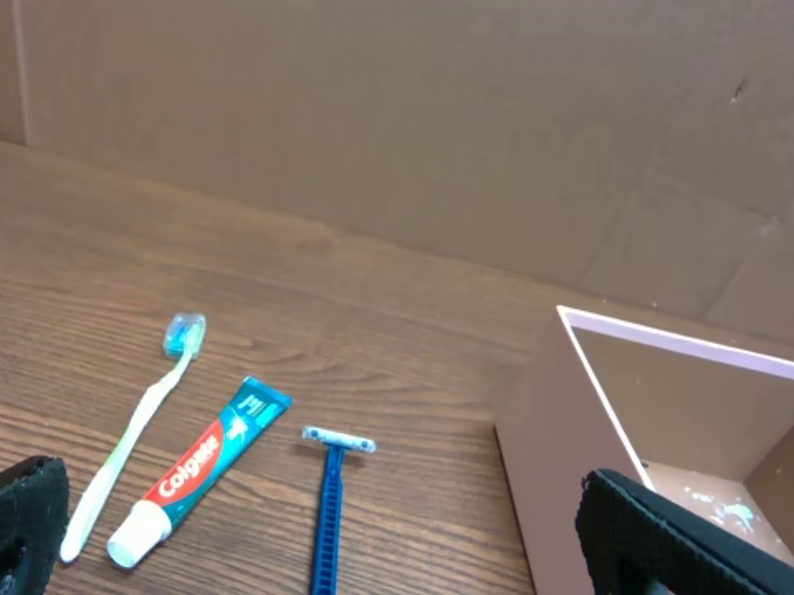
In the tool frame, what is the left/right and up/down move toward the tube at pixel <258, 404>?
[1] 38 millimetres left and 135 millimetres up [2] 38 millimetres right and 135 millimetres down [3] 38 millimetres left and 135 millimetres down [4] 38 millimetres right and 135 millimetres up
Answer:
[3]
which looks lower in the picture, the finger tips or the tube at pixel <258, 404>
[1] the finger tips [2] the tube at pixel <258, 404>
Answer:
[1]
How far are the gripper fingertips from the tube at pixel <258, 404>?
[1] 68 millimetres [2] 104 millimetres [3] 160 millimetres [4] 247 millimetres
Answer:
[4]
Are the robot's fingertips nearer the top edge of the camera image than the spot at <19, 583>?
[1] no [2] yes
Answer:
[2]
